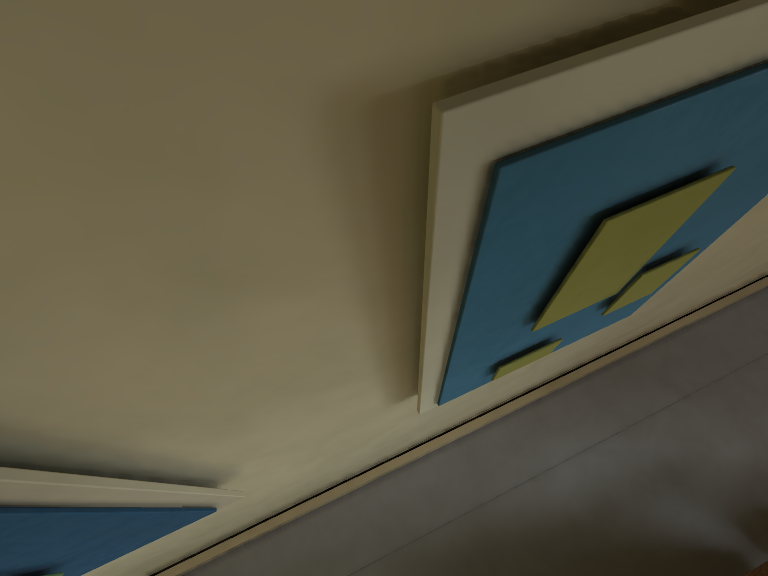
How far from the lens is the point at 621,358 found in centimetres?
286.0

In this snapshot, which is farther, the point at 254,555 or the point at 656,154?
the point at 254,555

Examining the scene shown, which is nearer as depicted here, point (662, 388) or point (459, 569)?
point (459, 569)

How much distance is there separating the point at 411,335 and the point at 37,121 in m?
0.76

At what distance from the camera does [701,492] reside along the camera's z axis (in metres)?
2.38

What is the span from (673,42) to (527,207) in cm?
20.3

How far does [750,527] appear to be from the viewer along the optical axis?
7.471ft

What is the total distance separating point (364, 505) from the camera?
247.1cm

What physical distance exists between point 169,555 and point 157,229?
2.46m

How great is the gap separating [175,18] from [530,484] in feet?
9.50

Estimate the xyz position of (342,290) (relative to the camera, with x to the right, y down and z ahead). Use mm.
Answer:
(-70, 4, 628)

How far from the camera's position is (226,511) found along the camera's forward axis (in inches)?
67.97

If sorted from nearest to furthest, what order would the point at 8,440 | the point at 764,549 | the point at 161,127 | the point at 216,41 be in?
the point at 216,41, the point at 161,127, the point at 8,440, the point at 764,549

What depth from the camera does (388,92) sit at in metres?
0.37

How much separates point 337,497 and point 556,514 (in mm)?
1419

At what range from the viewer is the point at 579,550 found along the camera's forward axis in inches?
89.53

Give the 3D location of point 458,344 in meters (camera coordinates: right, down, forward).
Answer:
(0.163, 0.123, 0.810)

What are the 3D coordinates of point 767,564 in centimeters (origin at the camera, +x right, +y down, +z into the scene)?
(216.8, 156.3, 209.4)

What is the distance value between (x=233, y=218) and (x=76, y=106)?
0.16 metres

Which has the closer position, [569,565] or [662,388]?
[569,565]

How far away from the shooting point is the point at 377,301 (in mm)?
709

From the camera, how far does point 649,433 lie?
2.58 metres

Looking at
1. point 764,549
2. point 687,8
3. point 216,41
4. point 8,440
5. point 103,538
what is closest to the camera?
point 216,41
